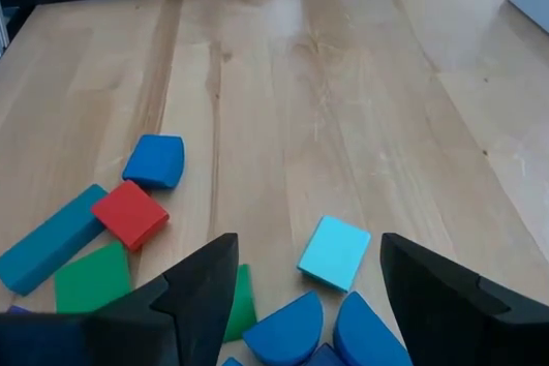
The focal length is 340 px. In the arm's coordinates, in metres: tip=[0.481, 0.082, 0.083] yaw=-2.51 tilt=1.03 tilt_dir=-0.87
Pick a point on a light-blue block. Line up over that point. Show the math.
Light-blue block: at (330, 262)
Going straight down, the gripper lands at: (315, 305)
Offset right in the picture: about 0.009 m
Offset up in the picture: about 0.027 m
Picture right, in the arm's axes = (cos(yaw), sin(yaw)) = (cos(-2.51), sin(-2.51)) = (-0.807, -0.590)
Picture up, in the arm's axes = (-sin(yaw), cos(yaw)) = (0.590, -0.807)
Move = offset right * picture right + offset up * picture up = 0.009 * (-0.807, -0.590) + 0.027 * (0.590, -0.807) = (0.009, -0.027) m
Target = tip + move = (0.481, 0.082) + (0.009, -0.027) = (0.490, 0.055) m
Distance to move = sqrt(0.009^2 + (-0.027)^2) = 0.028 m
Lined up to begin with (within 0.02 m)? 0.028 >= 0.02, so no
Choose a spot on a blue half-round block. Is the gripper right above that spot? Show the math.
Blue half-round block: at (281, 339)
Going straight down, the gripper lands at: (315, 305)
Offset right in the picture: about -0.016 m
Offset up in the picture: about -0.015 m
Picture right, in the arm's axes = (cos(yaw), sin(yaw)) = (cos(-2.51), sin(-2.51)) = (-0.807, -0.590)
Picture up, in the arm's axes = (-sin(yaw), cos(yaw)) = (0.590, -0.807)
Move = offset right * picture right + offset up * picture up = -0.016 * (-0.807, -0.590) + (-0.015) * (0.590, -0.807) = (0.004, 0.022) m
Target = tip + move = (0.481, 0.082) + (0.004, 0.022) = (0.485, 0.104) m
Distance to move = sqrt(0.004^2 + 0.022^2) = 0.022 m
Lined up (within 0.02 m)? 0.022 >= 0.02, so no
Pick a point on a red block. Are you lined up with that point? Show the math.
Red block: at (129, 213)
Going straight down, the gripper lands at: (315, 305)
Offset right in the picture: about -0.106 m
Offset up in the picture: about 0.058 m
Picture right, in the arm's axes = (cos(yaw), sin(yaw)) = (cos(-2.51), sin(-2.51)) = (-0.807, -0.590)
Picture up, in the arm's axes = (-sin(yaw), cos(yaw)) = (0.590, -0.807)
Move = offset right * picture right + offset up * picture up = -0.106 * (-0.807, -0.590) + 0.058 * (0.590, -0.807) = (0.120, 0.016) m
Target = tip + move = (0.481, 0.082) + (0.120, 0.016) = (0.601, 0.098) m
Distance to move = sqrt(0.120^2 + 0.016^2) = 0.121 m
Lined up (within 0.02 m)? 0.121 >= 0.02, so no
